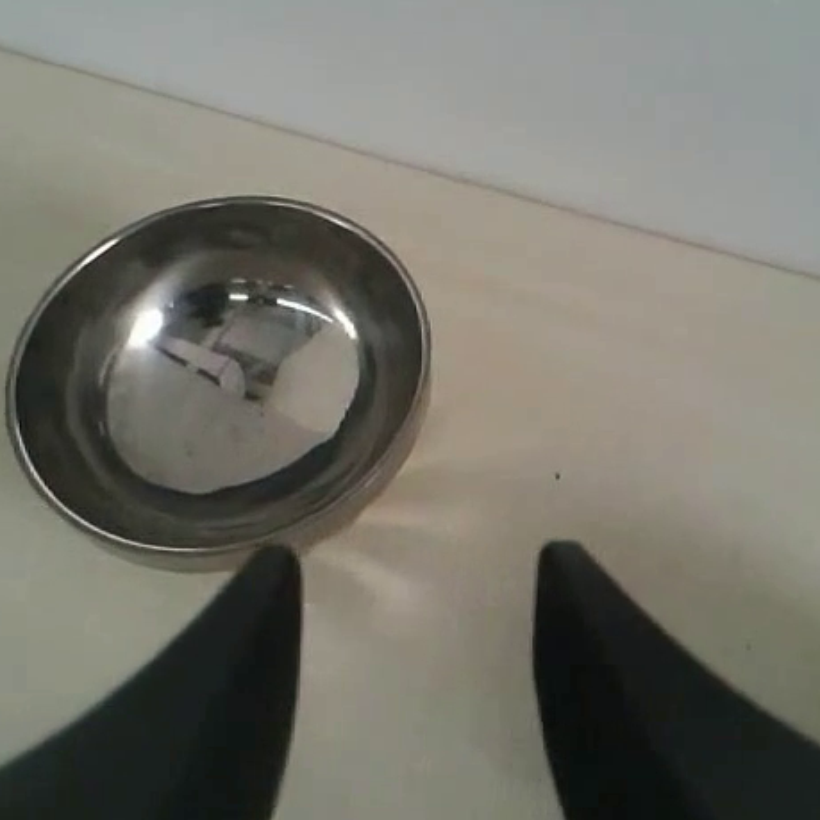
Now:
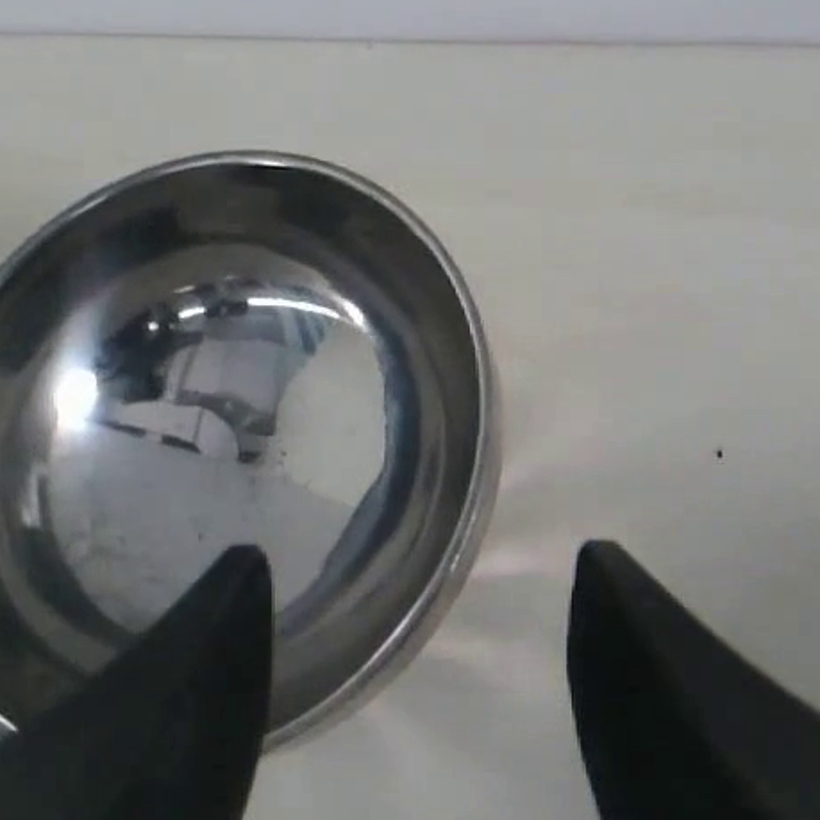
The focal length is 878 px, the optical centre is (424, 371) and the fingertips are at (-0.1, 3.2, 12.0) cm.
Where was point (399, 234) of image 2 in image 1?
[392, 281]
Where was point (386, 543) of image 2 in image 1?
[333, 464]
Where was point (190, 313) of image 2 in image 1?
[237, 297]
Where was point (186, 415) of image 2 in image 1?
[217, 359]
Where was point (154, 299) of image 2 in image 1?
[217, 280]
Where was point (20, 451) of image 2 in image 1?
[97, 353]
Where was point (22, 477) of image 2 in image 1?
[95, 369]
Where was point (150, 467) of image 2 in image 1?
[186, 386]
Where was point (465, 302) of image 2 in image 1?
[423, 326]
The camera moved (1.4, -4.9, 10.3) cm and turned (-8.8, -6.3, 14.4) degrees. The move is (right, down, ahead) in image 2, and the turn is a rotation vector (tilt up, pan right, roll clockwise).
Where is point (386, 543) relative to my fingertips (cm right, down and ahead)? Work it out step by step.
In image 1: (333, 464)
Lens distortion: small
With the camera's turn undone = (333, 464) rotated by (8.8, 6.3, -14.4) degrees = (438, 337)
Disparity in y = 337 − 543 = -206 px
Pixels from centre = 337 − 371 = -34 px
Depth = (focal length × move down − pixels from centre × move ahead) / disparity = (878 × (-4.9) − (-34) × 10.3) / (-206) = (-4302.2 − (-350.2)) / (-206) = -3952 / (-206) = 19.2 cm
Right of the camera = (x − centre x) × depth / focal length = (386 − 424) × 19.2 / 878 = -0.8 cm
Down from the camera = (y − centre y) × depth / focal length = (543 − 371) × 19.2 / 878 = 3.8 cm
Offset = (right, down, depth) − fingertips = (-0.8, 3.8, 19.2) − (-0.1, 3.2, 12.0) = (-0.7, 0.6, 7.2) cm
Between the fingers? no
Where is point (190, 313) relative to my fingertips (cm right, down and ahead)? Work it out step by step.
In image 1: (237, 297)
Lens distortion: small
With the camera's turn undone = (237, 297) rotated by (8.8, 6.3, -14.4) degrees = (303, 200)
Disparity in x = 303 − 190 = 113 px
Pixels from centre = 303 − 424 = -121 px
Depth = (focal length × move right − pixels from centre × move ahead) / disparity = (878 × 1.4 − (-121) × 10.3) / 113 = (1229.2 − (-1246.3)) / 113 = 2475.5 / 113 = 21.9 cm
Right of the camera = (x − centre x) × depth / focal length = (190 − 424) × 21.9 / 878 = -5.8 cm
Down from the camera = (y − centre y) × depth / focal length = (313 − 371) × 21.9 / 878 = -1.4 cm
Offset = (right, down, depth) − fingertips = (-5.8, -1.4, 21.9) − (-0.1, 3.2, 12.0) = (-5.7, -4.6, 9.9) cm
Between the fingers? no
